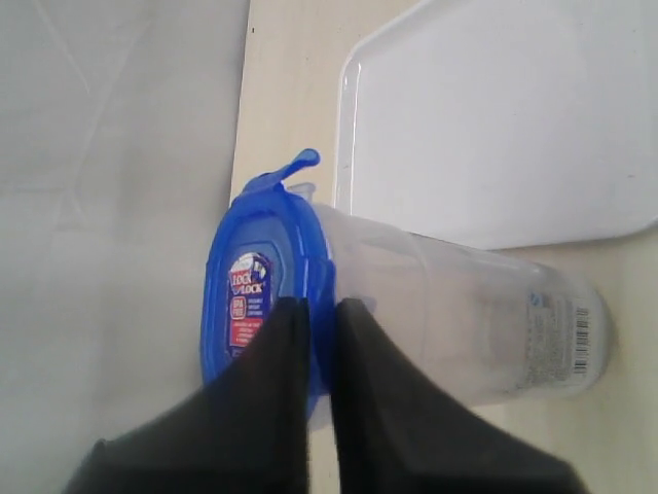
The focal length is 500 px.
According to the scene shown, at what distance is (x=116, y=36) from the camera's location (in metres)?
0.61

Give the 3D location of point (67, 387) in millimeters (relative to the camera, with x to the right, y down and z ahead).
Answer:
(-272, 172, 536)

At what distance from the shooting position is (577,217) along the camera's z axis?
0.862 ft

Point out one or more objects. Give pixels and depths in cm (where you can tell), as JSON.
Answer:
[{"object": "small octagonal blue plastic lid", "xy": [253, 298]}, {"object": "tall clear plastic container", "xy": [463, 310]}, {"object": "flat white tray", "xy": [495, 113], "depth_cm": 31.6}]

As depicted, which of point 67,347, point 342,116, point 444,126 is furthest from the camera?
point 67,347

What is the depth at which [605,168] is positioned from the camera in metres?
0.26

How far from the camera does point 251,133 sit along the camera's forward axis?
2.087 feet

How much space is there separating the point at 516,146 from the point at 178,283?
445 millimetres

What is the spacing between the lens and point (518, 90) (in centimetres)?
30.4

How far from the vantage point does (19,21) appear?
551 mm

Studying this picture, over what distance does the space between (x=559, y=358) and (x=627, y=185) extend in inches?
3.56

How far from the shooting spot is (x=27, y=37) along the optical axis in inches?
21.78

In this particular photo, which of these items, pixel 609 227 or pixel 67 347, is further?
pixel 67 347

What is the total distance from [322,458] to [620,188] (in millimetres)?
301

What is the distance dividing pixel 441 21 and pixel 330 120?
0.481 feet

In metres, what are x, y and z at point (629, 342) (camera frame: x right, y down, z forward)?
(0.139, 0.054, 0.235)

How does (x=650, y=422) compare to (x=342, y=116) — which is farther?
(x=342, y=116)

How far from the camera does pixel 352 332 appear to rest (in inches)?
3.92
